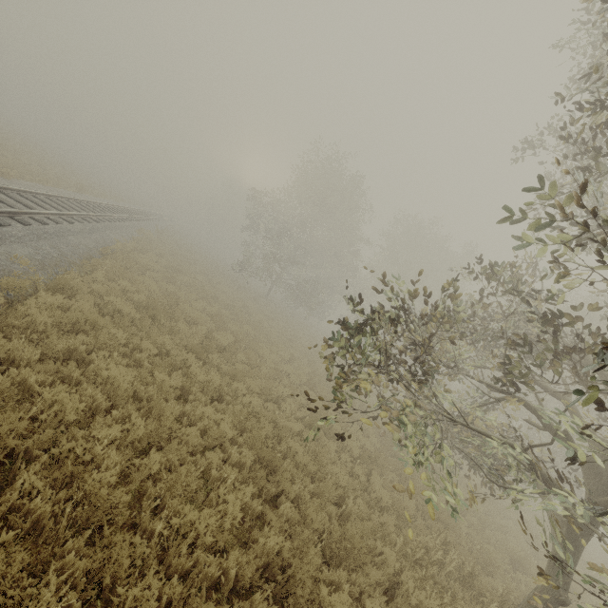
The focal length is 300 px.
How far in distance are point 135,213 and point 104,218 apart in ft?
44.9

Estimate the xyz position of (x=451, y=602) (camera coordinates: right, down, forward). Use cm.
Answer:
(283, 572, 582)

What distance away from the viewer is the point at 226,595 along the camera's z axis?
4.03 metres

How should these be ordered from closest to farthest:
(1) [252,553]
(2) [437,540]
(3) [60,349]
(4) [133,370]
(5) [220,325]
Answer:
(1) [252,553], (3) [60,349], (4) [133,370], (2) [437,540], (5) [220,325]

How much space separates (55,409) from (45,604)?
2651mm

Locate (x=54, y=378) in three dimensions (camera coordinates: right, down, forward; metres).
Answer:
(-4.32, 1.29, 5.27)

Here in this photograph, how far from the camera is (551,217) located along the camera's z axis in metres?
3.24

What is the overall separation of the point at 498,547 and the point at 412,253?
27.2 metres

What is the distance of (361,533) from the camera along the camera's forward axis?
623 centimetres

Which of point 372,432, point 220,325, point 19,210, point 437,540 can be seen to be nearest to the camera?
point 437,540

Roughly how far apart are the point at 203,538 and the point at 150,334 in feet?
20.8

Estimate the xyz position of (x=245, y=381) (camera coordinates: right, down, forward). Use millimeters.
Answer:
(-1859, 2463, 9672)

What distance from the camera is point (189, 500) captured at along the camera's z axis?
4.99 m

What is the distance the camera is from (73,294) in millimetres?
8648

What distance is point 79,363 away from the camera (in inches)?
252

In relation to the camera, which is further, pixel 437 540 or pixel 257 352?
pixel 257 352

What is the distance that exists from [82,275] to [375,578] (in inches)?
450

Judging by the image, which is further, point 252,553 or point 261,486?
point 261,486

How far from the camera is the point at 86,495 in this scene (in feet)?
12.9

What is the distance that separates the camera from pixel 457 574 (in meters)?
7.17

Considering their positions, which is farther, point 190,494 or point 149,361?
point 149,361

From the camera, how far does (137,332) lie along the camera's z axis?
8.89 metres

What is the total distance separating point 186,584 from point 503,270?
8.06 meters
